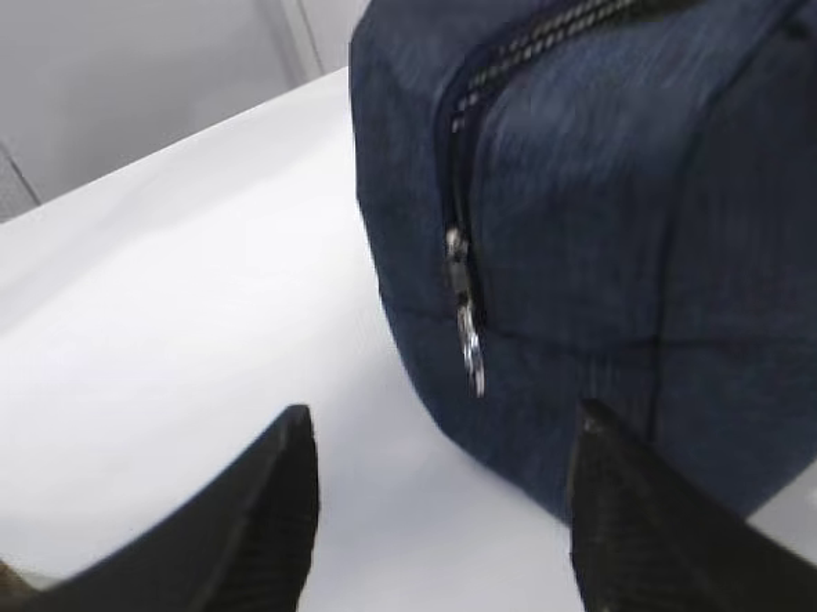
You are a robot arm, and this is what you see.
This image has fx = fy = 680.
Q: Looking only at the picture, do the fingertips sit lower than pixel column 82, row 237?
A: Yes.
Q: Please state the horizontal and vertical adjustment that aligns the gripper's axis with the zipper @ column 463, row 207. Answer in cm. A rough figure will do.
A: The gripper should go 1 centimetre right and 2 centimetres up.
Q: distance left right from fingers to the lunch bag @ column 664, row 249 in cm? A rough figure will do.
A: 5 centimetres right, approximately.
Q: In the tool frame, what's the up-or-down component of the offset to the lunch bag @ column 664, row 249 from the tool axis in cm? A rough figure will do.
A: Jog 2 centimetres up.
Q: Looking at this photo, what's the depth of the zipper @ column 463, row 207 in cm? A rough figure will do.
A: The zipper @ column 463, row 207 sits about 18 centimetres away.
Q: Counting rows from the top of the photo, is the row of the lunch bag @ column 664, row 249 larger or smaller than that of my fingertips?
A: The row number is smaller for the lunch bag @ column 664, row 249.
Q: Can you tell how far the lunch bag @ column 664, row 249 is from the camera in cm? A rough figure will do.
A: 15 centimetres or so.
